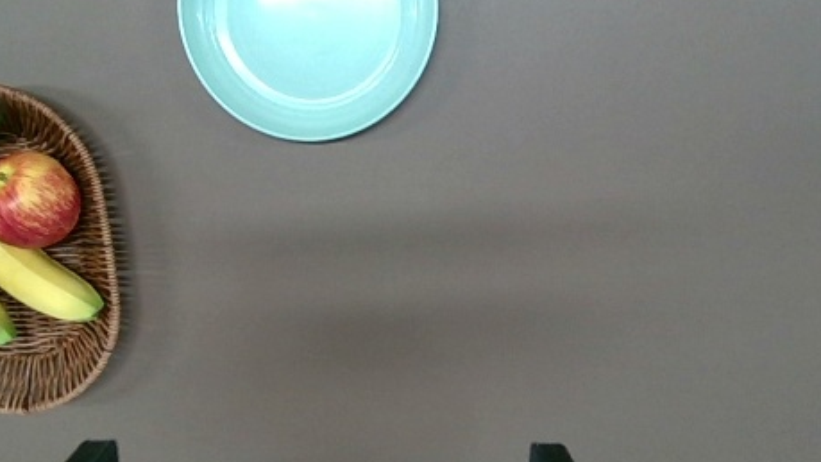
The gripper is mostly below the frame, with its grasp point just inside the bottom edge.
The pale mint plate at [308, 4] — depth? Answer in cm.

54.0 cm.

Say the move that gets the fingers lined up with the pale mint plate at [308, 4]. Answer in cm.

3.9 cm to the left, 17.7 cm up.

